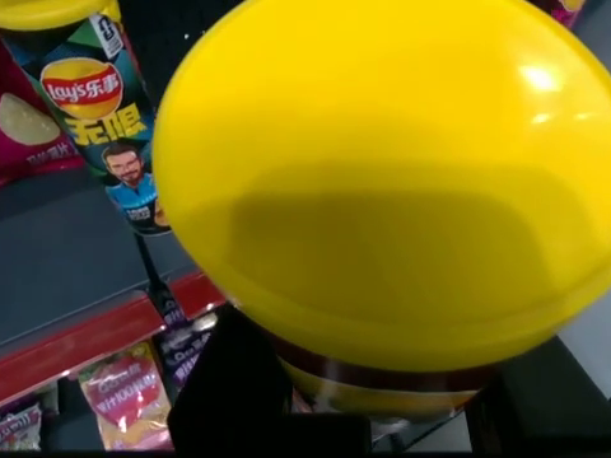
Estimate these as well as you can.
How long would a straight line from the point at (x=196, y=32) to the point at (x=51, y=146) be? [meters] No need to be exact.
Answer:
~0.22 m
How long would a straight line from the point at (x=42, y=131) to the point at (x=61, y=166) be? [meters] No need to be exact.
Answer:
~0.04 m
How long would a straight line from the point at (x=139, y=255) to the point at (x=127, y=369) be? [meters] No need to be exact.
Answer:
~0.40 m
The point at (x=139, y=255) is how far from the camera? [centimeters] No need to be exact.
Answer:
About 39 cm from the camera.
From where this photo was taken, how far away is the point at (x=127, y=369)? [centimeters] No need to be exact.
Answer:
It's roughly 70 cm from the lens.
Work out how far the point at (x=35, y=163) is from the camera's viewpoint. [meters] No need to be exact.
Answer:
0.43 m, roughly.
